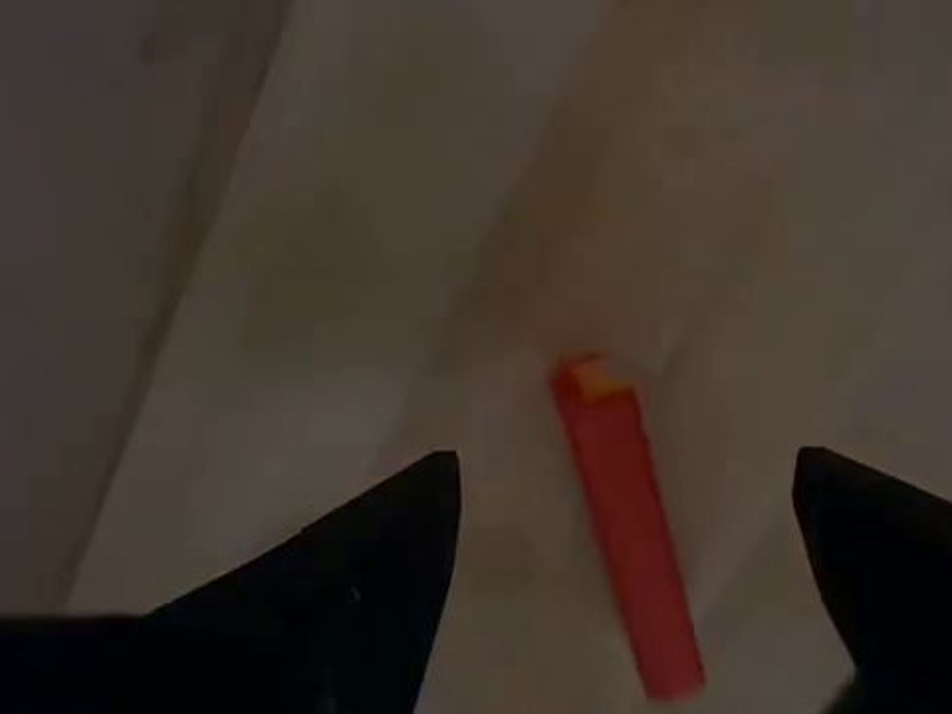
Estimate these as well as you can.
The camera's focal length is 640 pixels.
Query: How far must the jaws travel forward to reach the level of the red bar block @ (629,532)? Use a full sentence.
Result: Along the gripper's pointing direction, the red bar block @ (629,532) lies ahead of the fingertips by 0.8 centimetres.
